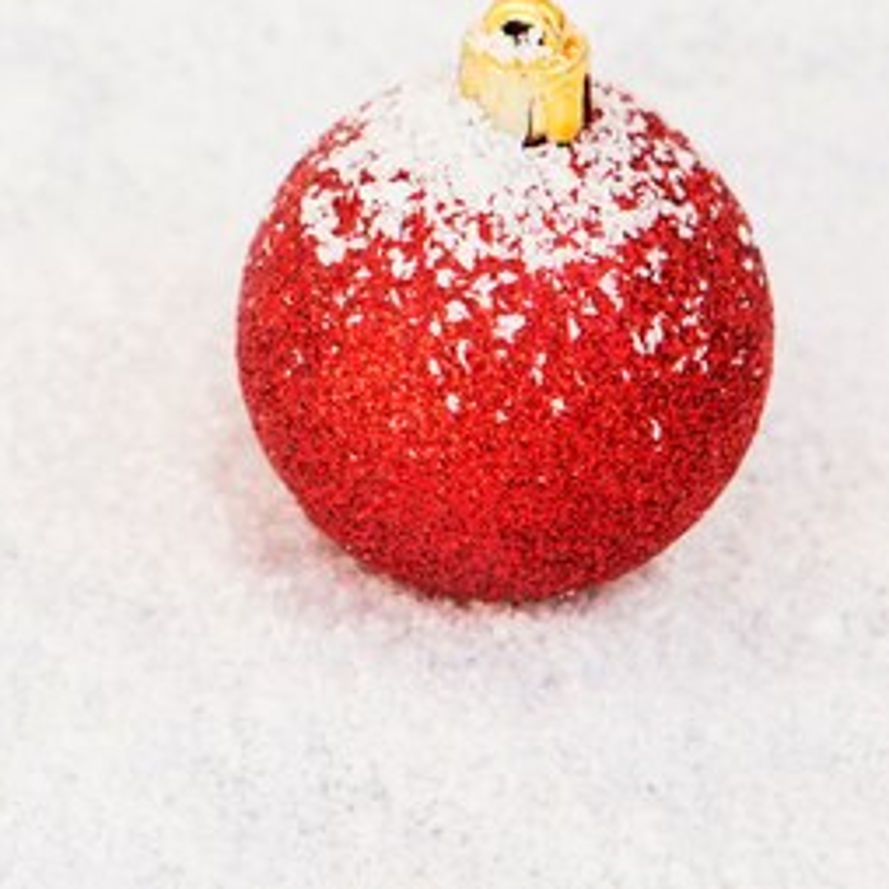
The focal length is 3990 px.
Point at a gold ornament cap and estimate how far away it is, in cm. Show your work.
Pixel: (526, 68)
Edges: (498, 1), (561, 141)
Size in pixels = √((561 − 498)² + (141 − 1)²) = 154 px
Actual size ≈ 1.7 cm
Distance from the camera = focal length × actual size ÷ size in pixels = 3990 × 1.7 ÷ 154 = 44.0 cm
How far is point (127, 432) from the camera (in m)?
0.50
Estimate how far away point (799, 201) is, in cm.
54.0
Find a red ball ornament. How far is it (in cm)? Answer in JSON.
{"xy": [505, 323], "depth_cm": 43.8}
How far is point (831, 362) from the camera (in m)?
0.51
